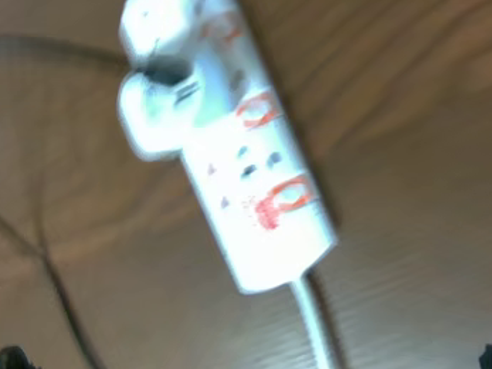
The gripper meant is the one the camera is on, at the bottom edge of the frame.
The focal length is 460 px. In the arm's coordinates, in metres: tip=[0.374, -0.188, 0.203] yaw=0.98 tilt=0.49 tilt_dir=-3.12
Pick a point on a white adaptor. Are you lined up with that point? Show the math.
White adaptor: pixel (202, 114)
Going straight down, the gripper lands at: (343, 244)
Offset right in the image ≈ -0.072 m
Offset up in the image ≈ 0.077 m
Image right, in the arm's axes = (cos(yaw), sin(yaw)) = (cos(0.98), sin(0.98)) = (0.557, 0.830)
Image up, in the arm's axes = (-sin(yaw), cos(yaw)) = (-0.830, 0.557)
Move = offset right · image right + offset up · image up = -0.072 · (0.557, 0.830) + 0.077 · (-0.830, 0.557) = (-0.104, -0.017) m
New position = tip + move = (0.374, -0.188) + (-0.104, -0.017) = (0.270, -0.205) m
Length of the move = √((-0.104)² + (-0.017)²) = 0.105 m
Lined up (within 0.02 m)? 0.105 ≥ 0.02, so no
